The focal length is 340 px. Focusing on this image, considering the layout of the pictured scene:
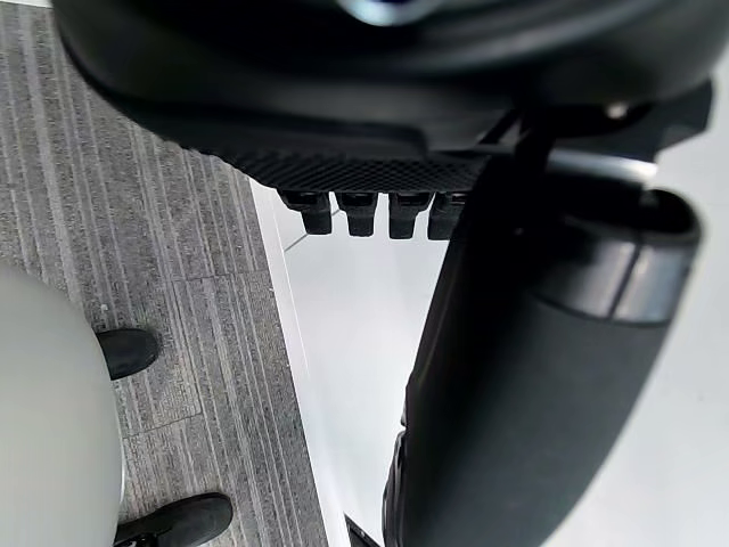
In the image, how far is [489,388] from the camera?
4.6 cm

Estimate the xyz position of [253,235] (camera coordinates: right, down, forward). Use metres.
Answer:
(-0.233, -0.099, 0.611)

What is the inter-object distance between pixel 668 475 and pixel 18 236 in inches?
27.96

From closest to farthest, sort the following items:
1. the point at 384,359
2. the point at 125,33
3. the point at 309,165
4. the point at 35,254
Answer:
1. the point at 125,33
2. the point at 309,165
3. the point at 384,359
4. the point at 35,254

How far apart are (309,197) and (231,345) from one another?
52.1cm

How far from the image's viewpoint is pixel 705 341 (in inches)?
5.33

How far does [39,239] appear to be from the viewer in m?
0.463

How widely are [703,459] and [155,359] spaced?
2.007 ft

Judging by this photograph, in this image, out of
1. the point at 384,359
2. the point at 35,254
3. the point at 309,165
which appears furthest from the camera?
the point at 35,254

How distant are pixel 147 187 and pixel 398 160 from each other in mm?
612

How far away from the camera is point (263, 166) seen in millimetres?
72

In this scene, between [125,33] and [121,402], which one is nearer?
[125,33]

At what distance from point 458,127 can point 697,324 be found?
0.148 m

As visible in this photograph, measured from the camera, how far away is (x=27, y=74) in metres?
0.470

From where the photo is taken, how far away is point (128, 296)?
509mm

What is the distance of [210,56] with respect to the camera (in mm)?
39

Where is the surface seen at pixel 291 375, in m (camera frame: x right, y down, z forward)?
(-0.168, 0.155, 0.620)

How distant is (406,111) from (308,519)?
72.3 cm

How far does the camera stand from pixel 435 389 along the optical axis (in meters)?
0.052

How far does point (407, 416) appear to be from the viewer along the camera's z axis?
61 mm

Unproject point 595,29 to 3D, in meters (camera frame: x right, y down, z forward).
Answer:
(0.023, -0.029, 0.037)

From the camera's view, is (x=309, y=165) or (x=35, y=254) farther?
(x=35, y=254)
